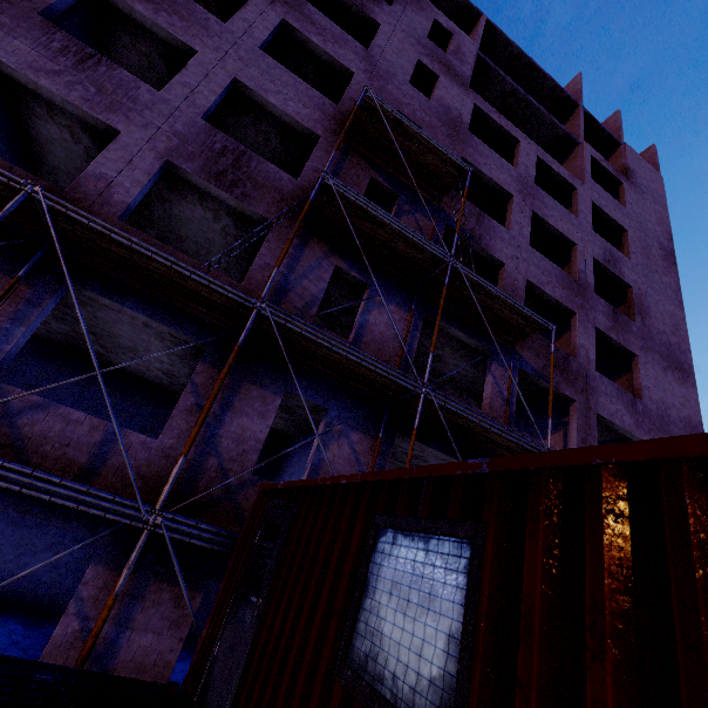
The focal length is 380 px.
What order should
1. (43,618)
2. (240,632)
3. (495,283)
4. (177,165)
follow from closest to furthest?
1. (240,632)
2. (177,165)
3. (43,618)
4. (495,283)

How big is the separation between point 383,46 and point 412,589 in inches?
753

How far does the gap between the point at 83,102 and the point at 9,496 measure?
867cm

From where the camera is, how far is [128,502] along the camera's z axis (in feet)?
17.4

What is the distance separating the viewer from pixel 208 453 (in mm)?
7579

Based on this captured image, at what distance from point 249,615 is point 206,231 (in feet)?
36.4

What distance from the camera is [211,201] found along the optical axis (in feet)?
35.4

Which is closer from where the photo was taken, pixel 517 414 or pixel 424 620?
pixel 424 620

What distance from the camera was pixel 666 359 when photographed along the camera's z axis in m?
17.7

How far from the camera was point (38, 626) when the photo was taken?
1059cm

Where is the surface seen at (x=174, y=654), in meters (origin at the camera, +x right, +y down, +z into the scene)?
(-3.08, 5.15, 6.32)

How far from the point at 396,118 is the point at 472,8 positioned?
52.9ft

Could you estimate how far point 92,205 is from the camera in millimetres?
8126

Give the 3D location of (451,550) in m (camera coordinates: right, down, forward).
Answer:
(0.49, 0.99, 1.87)

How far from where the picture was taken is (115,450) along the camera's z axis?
22.6ft

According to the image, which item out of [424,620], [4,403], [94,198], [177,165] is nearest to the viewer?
[424,620]

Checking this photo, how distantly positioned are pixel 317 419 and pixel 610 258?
1646 cm

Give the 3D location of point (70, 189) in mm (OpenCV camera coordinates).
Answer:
(-6056, -3519, 8042)

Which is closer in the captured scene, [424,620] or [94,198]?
[424,620]

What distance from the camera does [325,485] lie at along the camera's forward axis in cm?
370

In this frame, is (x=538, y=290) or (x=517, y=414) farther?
(x=517, y=414)

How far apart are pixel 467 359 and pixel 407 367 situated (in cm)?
451

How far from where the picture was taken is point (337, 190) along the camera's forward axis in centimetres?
945
